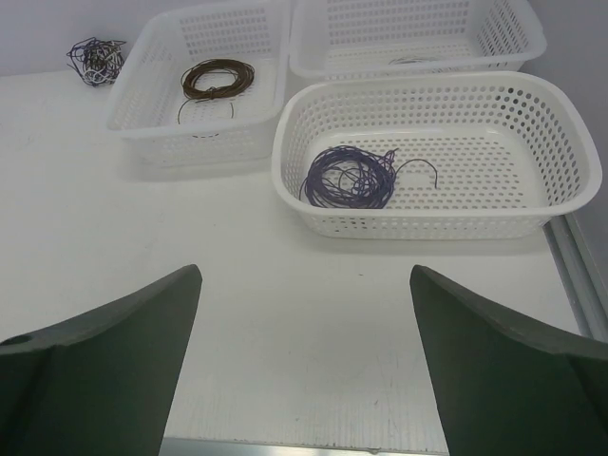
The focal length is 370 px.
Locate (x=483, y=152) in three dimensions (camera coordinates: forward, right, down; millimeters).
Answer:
(527, 254, -115)

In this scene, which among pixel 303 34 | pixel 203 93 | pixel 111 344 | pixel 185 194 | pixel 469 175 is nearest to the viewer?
pixel 111 344

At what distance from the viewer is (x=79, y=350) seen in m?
0.071

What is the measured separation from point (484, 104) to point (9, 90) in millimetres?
967

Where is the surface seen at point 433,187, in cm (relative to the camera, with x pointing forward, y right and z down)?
(50.4, 17.5, -6.2)

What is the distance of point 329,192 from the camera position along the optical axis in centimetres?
51.0

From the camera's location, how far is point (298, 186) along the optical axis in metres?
0.514

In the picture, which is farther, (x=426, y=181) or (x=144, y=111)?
(x=144, y=111)

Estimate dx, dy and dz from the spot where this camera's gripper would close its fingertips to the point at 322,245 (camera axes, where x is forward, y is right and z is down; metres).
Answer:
(0.329, 0.024, -0.001)

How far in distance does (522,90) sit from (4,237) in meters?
0.778

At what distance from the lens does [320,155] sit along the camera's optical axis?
552 millimetres

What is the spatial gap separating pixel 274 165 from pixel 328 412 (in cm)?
27.9

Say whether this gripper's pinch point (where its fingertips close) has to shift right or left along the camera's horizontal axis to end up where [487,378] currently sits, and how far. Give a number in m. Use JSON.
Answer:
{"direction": "right", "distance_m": 0.044}

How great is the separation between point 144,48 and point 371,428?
0.675m

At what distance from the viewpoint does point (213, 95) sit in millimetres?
671

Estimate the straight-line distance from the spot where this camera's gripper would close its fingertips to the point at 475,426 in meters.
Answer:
0.078

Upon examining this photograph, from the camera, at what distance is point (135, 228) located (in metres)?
0.535

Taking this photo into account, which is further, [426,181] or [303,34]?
[303,34]

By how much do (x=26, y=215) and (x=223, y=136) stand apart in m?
0.356

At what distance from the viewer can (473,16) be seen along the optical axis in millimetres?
666

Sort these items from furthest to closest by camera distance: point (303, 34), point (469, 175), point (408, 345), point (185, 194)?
point (303, 34) > point (185, 194) > point (469, 175) > point (408, 345)

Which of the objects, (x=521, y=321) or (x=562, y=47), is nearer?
(x=521, y=321)

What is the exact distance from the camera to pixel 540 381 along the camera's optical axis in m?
0.067

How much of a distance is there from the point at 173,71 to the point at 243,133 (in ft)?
1.071

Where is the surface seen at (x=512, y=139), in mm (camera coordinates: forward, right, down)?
(526, 297, -134)

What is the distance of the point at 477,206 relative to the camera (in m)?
0.478

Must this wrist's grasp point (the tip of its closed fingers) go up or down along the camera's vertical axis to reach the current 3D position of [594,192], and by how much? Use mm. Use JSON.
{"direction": "up", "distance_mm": 59}
